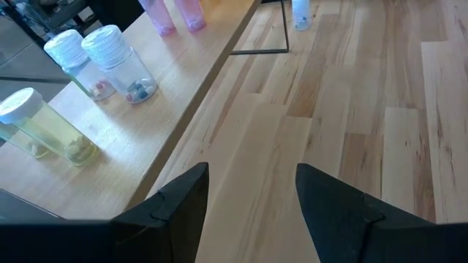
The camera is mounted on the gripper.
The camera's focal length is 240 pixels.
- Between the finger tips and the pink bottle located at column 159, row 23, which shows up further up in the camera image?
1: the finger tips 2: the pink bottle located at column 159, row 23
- 2
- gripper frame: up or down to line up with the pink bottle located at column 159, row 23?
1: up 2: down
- 1
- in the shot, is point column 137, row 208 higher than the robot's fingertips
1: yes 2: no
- 2
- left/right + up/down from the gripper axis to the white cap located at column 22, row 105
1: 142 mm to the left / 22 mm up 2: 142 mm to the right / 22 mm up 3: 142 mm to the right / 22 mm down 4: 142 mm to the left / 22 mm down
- 1
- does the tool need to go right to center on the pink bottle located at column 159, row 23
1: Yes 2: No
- 2
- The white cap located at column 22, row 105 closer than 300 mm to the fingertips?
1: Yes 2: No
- 1
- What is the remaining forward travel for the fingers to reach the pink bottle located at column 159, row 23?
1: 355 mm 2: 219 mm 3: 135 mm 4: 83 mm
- 2
